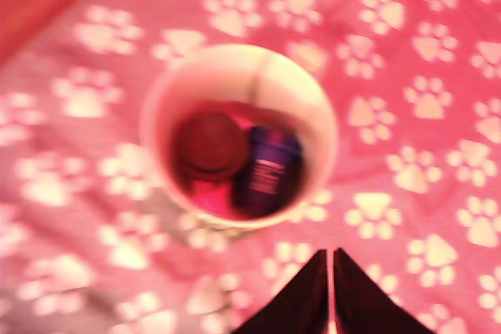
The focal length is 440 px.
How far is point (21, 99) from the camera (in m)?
0.246
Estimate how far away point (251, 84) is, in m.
0.218
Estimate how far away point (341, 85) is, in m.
0.288
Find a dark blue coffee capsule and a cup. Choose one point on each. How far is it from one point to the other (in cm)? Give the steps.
Dark blue coffee capsule: at (266, 183), depth ≈ 22.8 cm
Cup: at (223, 77), depth ≈ 20.9 cm
Offset in the image plane ≈ 5.5 cm
Depth offset = 22.8 - 20.9 = 1.9 cm
Total distance = √(offset in the image plane² + depth offset²) = √(5.5² + 1.9²) = 5.8 cm
